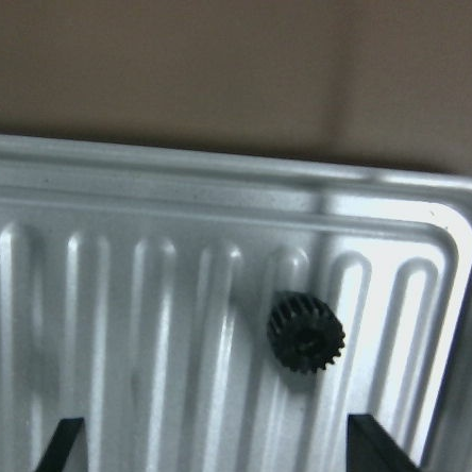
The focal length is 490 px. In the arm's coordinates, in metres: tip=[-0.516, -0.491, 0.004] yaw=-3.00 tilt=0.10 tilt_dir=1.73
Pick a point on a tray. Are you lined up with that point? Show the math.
Tray: at (154, 148)
Spot straight below the gripper: (212, 420)
Offset right in the image ≈ -0.017 m
Offset up in the image ≈ 0.090 m
Image right, in the arm's axes = (cos(yaw), sin(yaw)) = (cos(-3.00), sin(-3.00)) = (-0.990, -0.141)
Image up, in the arm's axes = (-sin(yaw), cos(yaw)) = (0.141, -0.990)
Move = offset right · image right + offset up · image up = -0.017 · (-0.990, -0.141) + 0.090 · (0.141, -0.990) = (0.030, -0.087) m
Goal = tip + move = (-0.516, -0.491) + (0.030, -0.087) = (-0.486, -0.578) m
Length of the move = √(0.030² + (-0.087)²) = 0.092 m
Lined up (within 0.02 m)? 0.092 ≥ 0.02, so no
